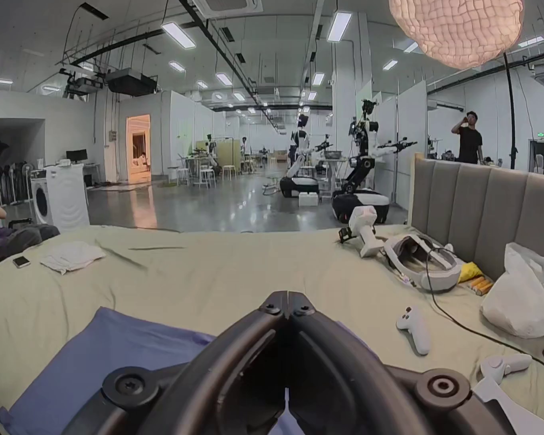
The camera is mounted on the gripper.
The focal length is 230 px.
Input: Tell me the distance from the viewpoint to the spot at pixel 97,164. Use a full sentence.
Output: From the viewpoint of this photo, the spot at pixel 97,164 is 566.2 cm away.
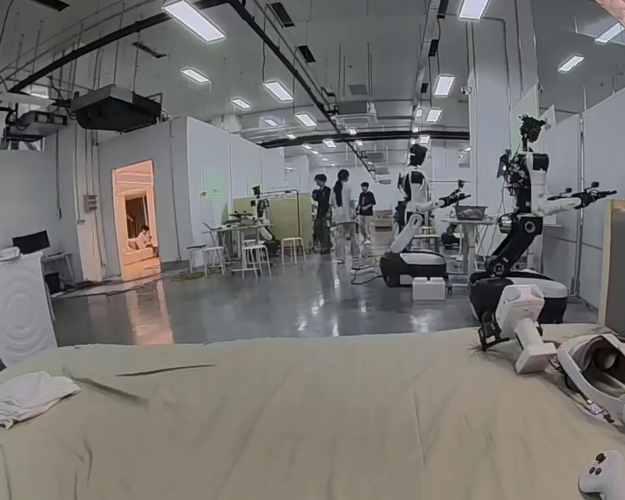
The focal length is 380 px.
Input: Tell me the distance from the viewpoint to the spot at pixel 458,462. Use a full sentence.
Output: From the viewpoint of this photo, the spot at pixel 458,462 is 41.7 cm away.
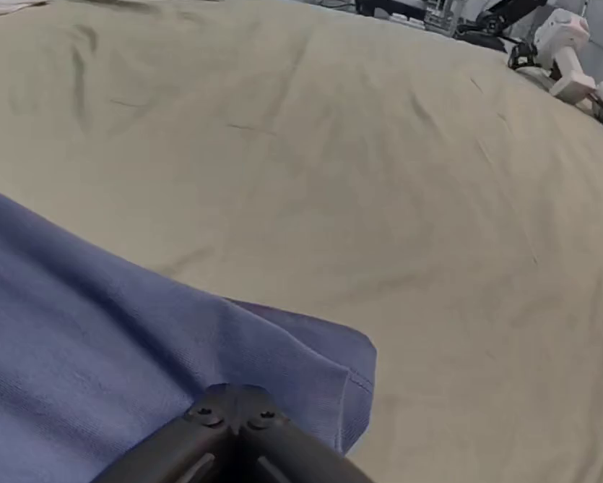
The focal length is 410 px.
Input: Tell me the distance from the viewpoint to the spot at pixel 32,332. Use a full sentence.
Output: From the viewpoint of this photo, the spot at pixel 32,332 is 11.8 cm away.
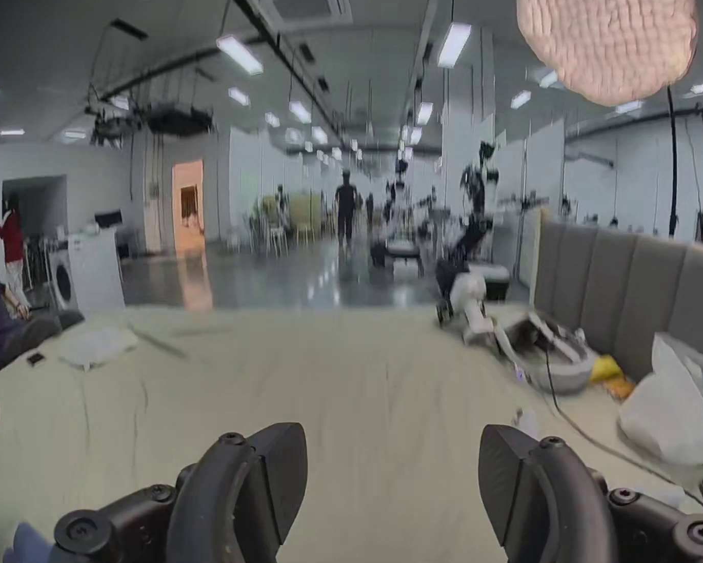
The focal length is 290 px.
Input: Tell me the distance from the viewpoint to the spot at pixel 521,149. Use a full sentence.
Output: From the viewpoint of this photo, the spot at pixel 521,149 is 287.5 cm away.
